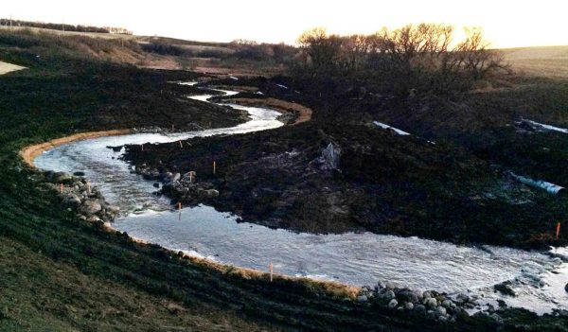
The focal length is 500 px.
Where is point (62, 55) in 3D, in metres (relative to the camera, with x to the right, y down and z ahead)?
(-29.72, -14.83, 67.56)

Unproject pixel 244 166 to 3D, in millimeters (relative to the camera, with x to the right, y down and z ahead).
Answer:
(-1956, 0, 25125)

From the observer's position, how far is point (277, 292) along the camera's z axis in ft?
43.6

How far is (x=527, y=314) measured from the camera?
41.9 feet

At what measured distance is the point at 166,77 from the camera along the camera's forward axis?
6806 cm

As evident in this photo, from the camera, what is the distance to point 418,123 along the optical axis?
1502 inches

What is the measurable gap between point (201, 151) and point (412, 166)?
11.6m

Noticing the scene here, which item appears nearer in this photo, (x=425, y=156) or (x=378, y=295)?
(x=378, y=295)

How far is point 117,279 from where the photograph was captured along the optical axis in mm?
13016

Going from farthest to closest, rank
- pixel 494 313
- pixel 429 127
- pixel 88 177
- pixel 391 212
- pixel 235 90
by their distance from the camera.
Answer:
pixel 235 90 > pixel 429 127 > pixel 88 177 > pixel 391 212 > pixel 494 313

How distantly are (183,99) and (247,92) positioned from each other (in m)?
15.8

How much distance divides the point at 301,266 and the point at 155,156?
15069mm

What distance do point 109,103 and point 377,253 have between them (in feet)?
103

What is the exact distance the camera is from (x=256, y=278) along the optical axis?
14.1 metres

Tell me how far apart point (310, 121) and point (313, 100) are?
15129 millimetres

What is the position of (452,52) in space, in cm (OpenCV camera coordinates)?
(2007, -1357, 6028)

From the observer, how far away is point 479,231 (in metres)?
18.7

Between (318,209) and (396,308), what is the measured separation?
7.93m

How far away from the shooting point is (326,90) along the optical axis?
5947 centimetres

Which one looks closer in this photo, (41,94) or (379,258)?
(379,258)

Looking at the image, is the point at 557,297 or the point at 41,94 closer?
the point at 557,297

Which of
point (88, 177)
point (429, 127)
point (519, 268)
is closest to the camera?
point (519, 268)

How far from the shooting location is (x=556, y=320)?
41.0 ft
